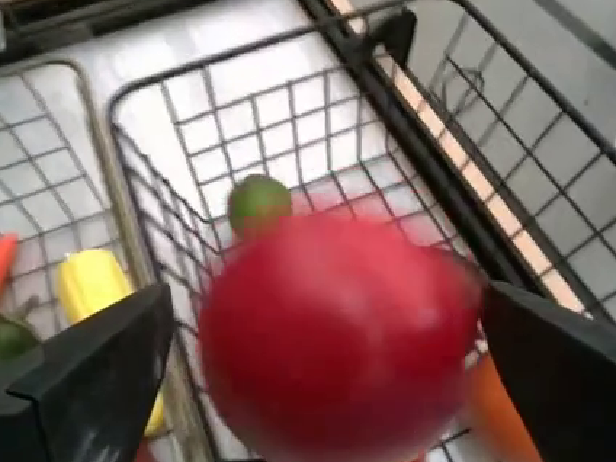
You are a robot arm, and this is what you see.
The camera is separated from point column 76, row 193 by 0.388 m.
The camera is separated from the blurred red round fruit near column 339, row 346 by 0.085 m.
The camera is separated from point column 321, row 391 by 0.085 m.
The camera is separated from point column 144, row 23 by 0.506 m.
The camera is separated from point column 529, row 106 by 1.270 m.
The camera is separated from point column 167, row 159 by 0.408 m.
